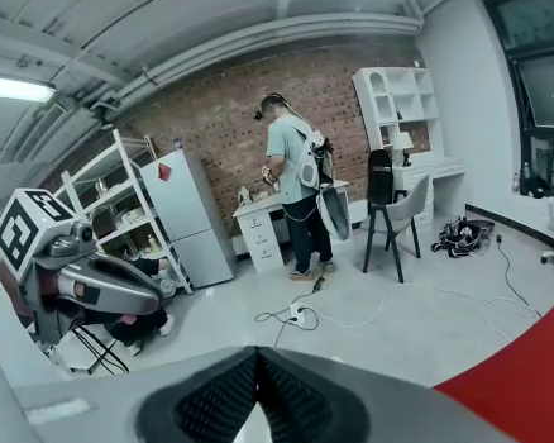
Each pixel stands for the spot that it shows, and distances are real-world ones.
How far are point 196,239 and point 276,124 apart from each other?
136.8 cm

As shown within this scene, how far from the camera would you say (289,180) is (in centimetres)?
149.9

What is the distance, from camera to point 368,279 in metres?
1.543

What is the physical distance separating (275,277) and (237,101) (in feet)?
6.924

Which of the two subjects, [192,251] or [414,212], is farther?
[192,251]

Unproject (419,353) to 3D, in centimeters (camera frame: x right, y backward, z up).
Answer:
(81.8, -78.6, -68.6)

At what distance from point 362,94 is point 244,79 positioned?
138.3cm

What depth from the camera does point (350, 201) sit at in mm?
2557

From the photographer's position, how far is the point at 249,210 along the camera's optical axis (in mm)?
1935

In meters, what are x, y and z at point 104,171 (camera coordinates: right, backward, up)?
(-2.363, -2.079, 0.807)

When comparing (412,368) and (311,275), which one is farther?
(311,275)

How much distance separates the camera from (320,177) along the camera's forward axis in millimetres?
1470

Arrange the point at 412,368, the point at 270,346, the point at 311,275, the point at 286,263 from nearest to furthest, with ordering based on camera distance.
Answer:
the point at 412,368
the point at 270,346
the point at 311,275
the point at 286,263

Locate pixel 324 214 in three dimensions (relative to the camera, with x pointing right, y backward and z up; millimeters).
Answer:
(363, -1473, 57)

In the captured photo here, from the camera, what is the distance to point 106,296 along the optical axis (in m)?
0.137

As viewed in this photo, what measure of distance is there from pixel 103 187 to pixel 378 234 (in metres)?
3.333

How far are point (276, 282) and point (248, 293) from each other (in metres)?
0.302

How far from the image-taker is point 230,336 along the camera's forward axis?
1.289m

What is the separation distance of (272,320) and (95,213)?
3.015 metres

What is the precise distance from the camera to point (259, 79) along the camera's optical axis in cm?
211.3

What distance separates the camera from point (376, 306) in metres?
1.226

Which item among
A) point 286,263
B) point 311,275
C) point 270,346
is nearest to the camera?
point 270,346

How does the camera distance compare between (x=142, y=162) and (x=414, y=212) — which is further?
(x=142, y=162)
